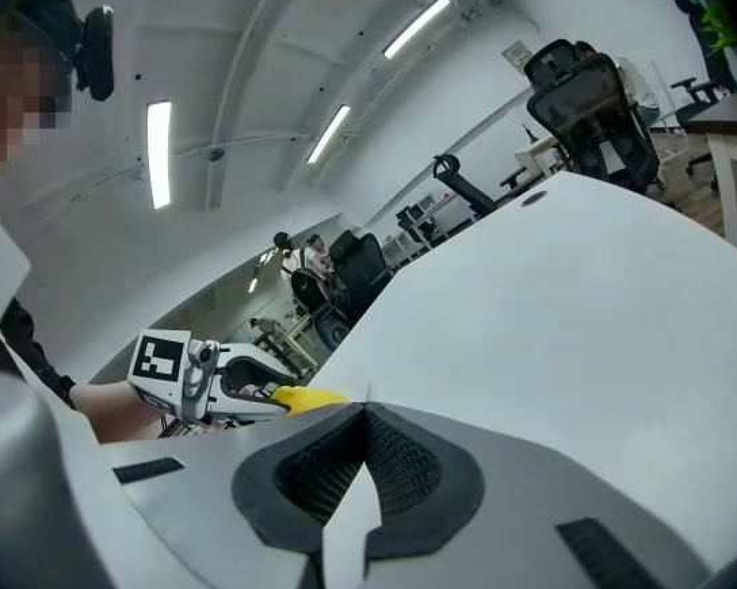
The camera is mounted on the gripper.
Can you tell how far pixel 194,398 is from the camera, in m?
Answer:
From where the picture was taken, pixel 194,398 is about 0.150 m away.
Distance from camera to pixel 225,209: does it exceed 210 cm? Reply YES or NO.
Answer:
YES.
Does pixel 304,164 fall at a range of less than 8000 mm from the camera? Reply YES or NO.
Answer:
YES.
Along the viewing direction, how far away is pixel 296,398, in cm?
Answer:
From where the picture was taken, pixel 296,398 is about 24.7 cm away.
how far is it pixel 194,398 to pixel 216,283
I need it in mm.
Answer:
The distance of pixel 194,398 from pixel 216,283 is about 3679 mm.
